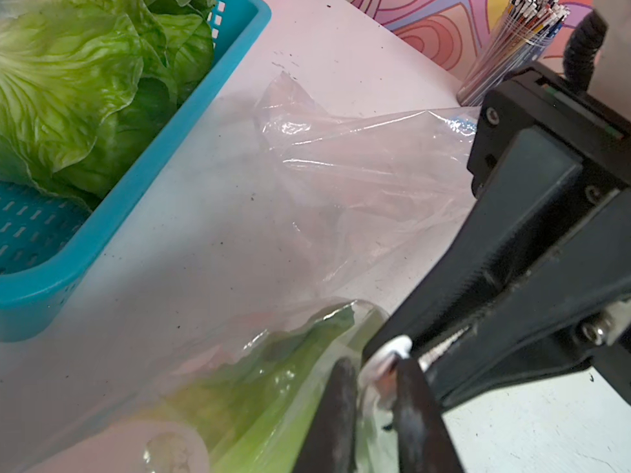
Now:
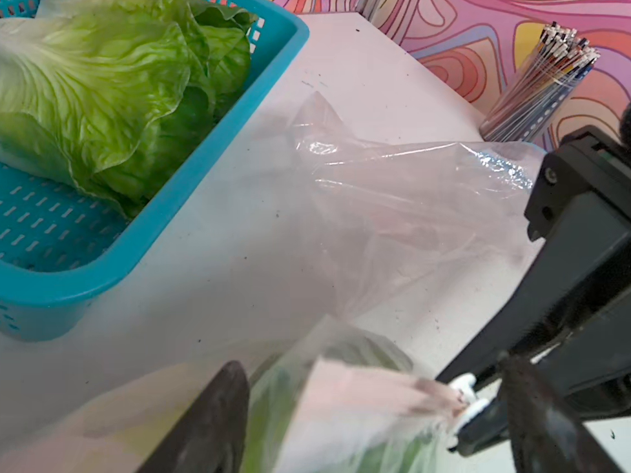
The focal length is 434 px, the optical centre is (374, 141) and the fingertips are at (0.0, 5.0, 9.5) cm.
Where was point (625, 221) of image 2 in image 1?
[572, 153]
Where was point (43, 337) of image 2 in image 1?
[19, 337]
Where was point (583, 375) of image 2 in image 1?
[532, 326]
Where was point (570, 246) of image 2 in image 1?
[512, 188]
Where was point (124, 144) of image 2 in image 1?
[81, 142]
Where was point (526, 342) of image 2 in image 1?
[469, 297]
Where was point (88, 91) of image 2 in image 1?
[40, 92]
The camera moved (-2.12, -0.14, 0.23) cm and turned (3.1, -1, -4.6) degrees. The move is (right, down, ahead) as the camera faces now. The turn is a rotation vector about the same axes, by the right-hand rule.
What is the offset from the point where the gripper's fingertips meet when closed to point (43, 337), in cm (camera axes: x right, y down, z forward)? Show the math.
In image 1: (19, 337)
Lens distortion: small
Corrected for the turn = (19, 337) rotated by (-3.1, 1, 4.6) degrees = (7, 333)
Shift in x = 7 - 43 = -36 px
Pixels from centre = 7 - 374 = -367 px
Depth = (focal length * move right - pixels from centre * move ahead) / shift = (434 * (-2.12) - (-367) * 0.23) / (-36) = (-920.08 - (-84.41)) / (-36) = -835.67 / (-36) = 23.2 cm
Right of the camera ≈ -17.8 cm
Down from the camera ≈ 9.8 cm
Offset = (right, down, depth) - fingertips = (-17.8, 9.8, 23.2) - (0.0, 5.0, 9.5) = (-17.8, 4.8, 13.7) cm
Between the fingers? no
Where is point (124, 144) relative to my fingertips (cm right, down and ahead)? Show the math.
In image 1: (81, 142)
Lens distortion: small
Corrected for the turn = (81, 142) rotated by (-3.1, 1, 4.6) degrees = (92, 142)
Shift in x = 92 - 124 = -32 px
Pixels from centre = 92 - 374 = -282 px
Depth = (focal length * move right - pixels from centre * move ahead) / shift = (434 * (-2.12) - (-282) * 0.23) / (-32) = (-920.08 - (-64.86)) / (-32) = -855.22 / (-32) = 26.7 cm
Right of the camera = (x - centre x) * depth / focal length = (124 - 374) * 26.7 / 434 = -15.4 cm
Down from the camera = (y - centre y) * depth / focal length = (144 - 141) * 26.7 / 434 = 0.2 cm
Offset = (right, down, depth) - fingertips = (-15.4, 0.2, 26.7) - (0.0, 5.0, 9.5) = (-15.4, -4.8, 17.2) cm
Between the fingers? no
